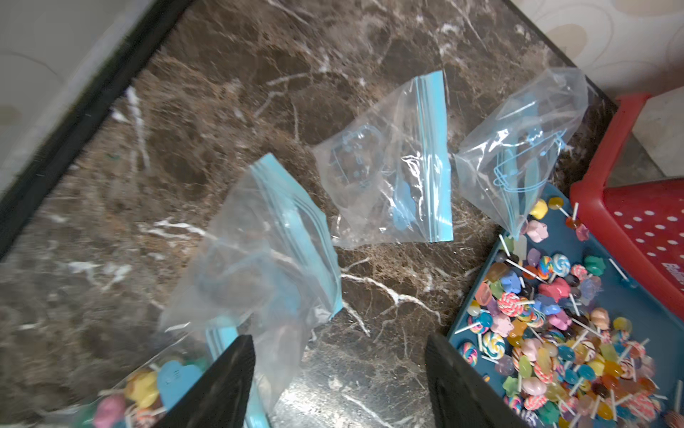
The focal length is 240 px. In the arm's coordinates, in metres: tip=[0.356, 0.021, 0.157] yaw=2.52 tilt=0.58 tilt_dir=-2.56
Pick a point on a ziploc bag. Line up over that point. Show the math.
Ziploc bag: at (507, 156)
Spot straight below the gripper: (304, 279)
Offset right in the image ≈ 0.163 m
Offset up in the image ≈ 0.102 m
Image right, in the arm's axes = (cos(yaw), sin(yaw)) = (cos(2.52), sin(2.52)) = (-0.813, 0.582)
Image up, in the arm's axes = (-sin(yaw), cos(yaw)) = (-0.582, -0.813)
Move = offset right × image right + offset up × image up = 0.163 × (-0.813, 0.582) + 0.102 × (-0.582, -0.813) = (-0.192, 0.012) m
Goal = tip + move = (0.356, 0.021) + (-0.192, 0.012) = (0.164, 0.033) m
Distance to move = √((-0.192)² + 0.012²) = 0.192 m
Lined up already (within 0.02 m)? 0.192 ≥ 0.02, so no
